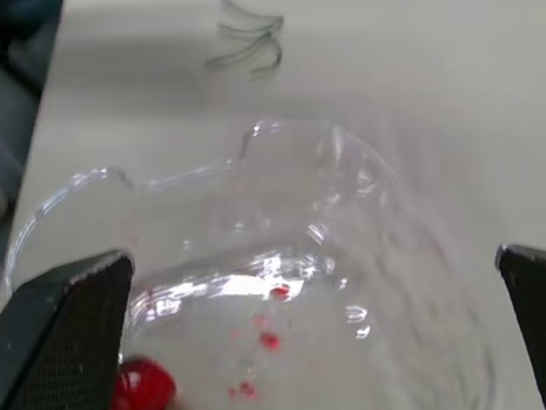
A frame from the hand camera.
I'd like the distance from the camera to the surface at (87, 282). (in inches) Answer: ~3.1 in
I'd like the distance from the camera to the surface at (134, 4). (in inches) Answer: ~16.0 in
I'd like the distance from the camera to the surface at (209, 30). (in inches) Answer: ~15.2 in
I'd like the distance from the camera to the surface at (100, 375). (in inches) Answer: ~3.1 in
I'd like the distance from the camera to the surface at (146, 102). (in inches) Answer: ~13.7 in
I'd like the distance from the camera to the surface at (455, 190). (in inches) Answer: ~11.8 in
